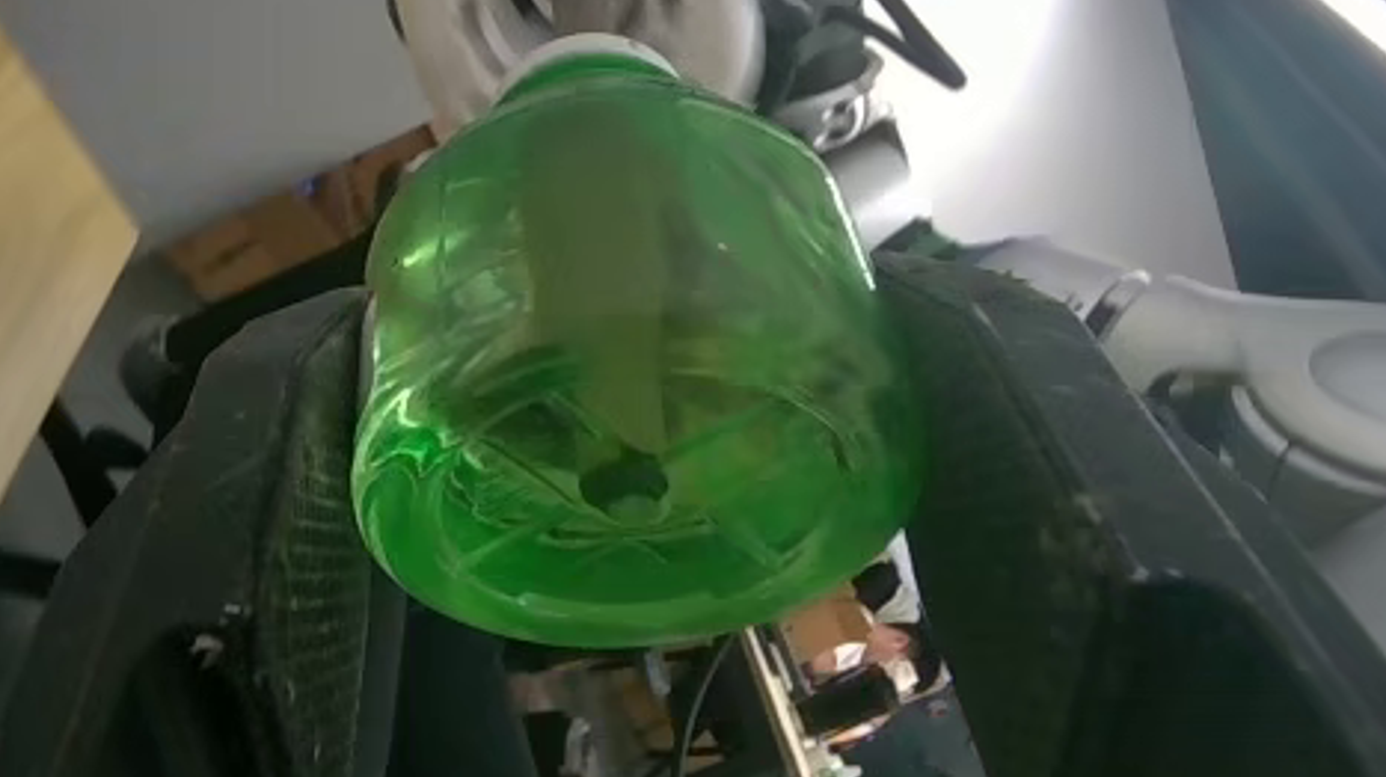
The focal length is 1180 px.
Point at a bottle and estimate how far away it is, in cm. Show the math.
Location: (636, 434)
Endpoints: (373, 325), (900, 365)
Apparent size = √((900 − 373)² + (365 − 325)²) = 529 px
Physical size ≈ 4.0 cm
Distance from the camera = focal length × physical size / apparent size = 1180 × 4.0 / 529 = 8.9 cm
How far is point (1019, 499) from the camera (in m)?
0.071
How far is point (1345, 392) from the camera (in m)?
0.304
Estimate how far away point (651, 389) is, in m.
0.084
